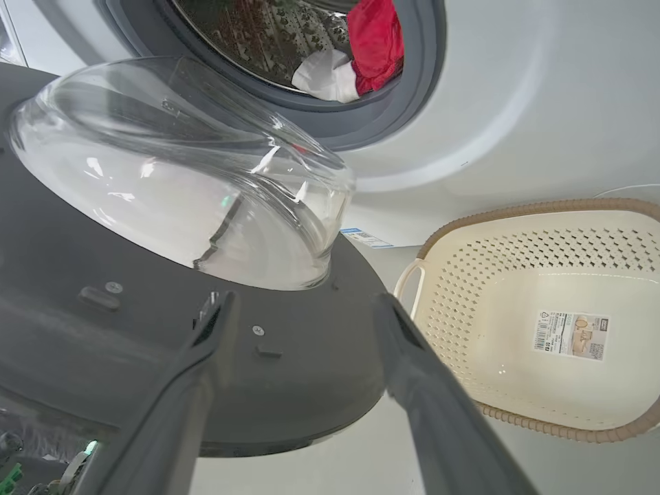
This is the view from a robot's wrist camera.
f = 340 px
- Which is nearer to us in this shot, the surface at (506, 280) or the surface at (617, 312)?
- The surface at (617, 312).
- the surface at (475, 81) vs the surface at (650, 331), which is further away
- The surface at (650, 331).
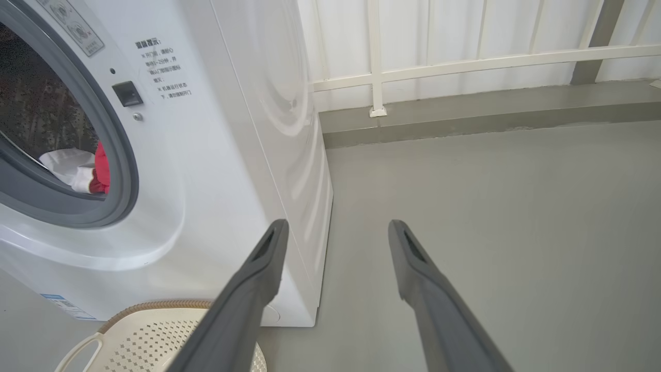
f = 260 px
- Which is nearer to us in this shot, the surface at (79, 217) or the white railing at (466, 67)?
- The surface at (79, 217).
- the surface at (71, 40) vs the surface at (564, 120), which is further away
- The surface at (564, 120).
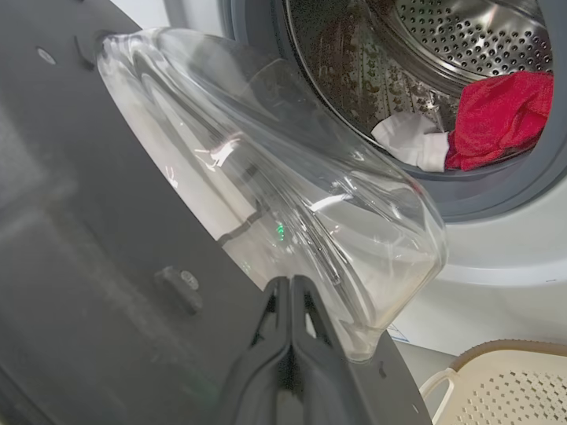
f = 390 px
- Which is nearer to us in this shot, the surface at (498, 292) or the surface at (371, 33)?
- The surface at (498, 292).
- the surface at (543, 324) vs the surface at (407, 66), which is further away
- The surface at (407, 66).
